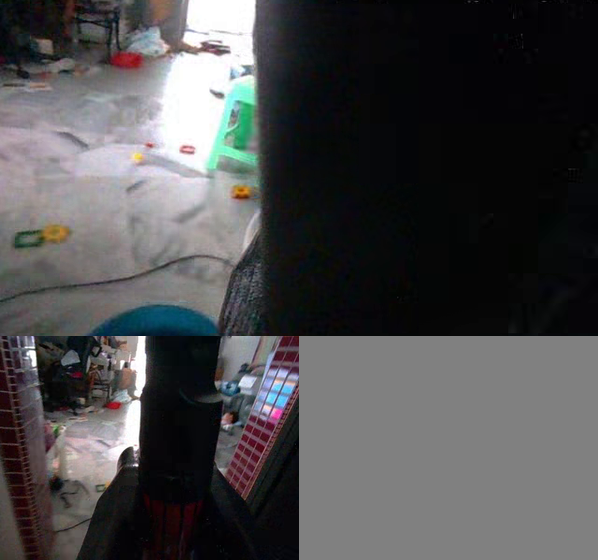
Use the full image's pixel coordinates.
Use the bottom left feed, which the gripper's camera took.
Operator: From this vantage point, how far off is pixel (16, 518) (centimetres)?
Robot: Looks like 69.3 centimetres.
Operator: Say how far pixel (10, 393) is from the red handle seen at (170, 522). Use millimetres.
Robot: Straight line: 603 millimetres.
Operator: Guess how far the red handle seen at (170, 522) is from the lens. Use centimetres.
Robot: 6.2 centimetres or so.
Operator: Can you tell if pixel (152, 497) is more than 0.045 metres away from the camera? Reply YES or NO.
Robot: YES.
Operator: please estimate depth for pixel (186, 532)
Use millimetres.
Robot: Maybe 64 millimetres.
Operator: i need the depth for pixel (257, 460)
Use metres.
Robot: Around 0.810 metres.
